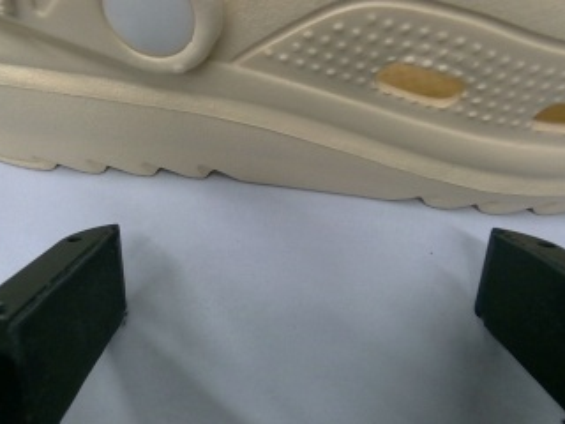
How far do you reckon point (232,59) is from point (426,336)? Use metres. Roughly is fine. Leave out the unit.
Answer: 0.09
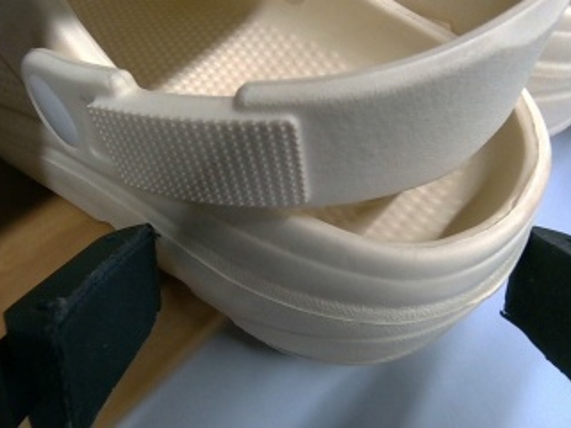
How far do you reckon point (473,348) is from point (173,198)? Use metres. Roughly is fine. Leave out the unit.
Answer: 0.10
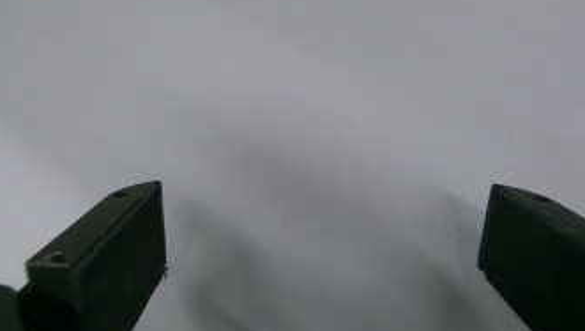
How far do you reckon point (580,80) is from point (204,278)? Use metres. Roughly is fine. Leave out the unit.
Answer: 0.17
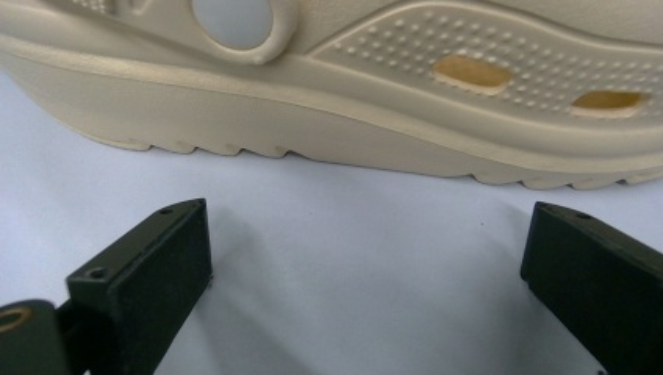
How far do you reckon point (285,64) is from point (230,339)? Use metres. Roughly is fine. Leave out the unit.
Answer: 0.08
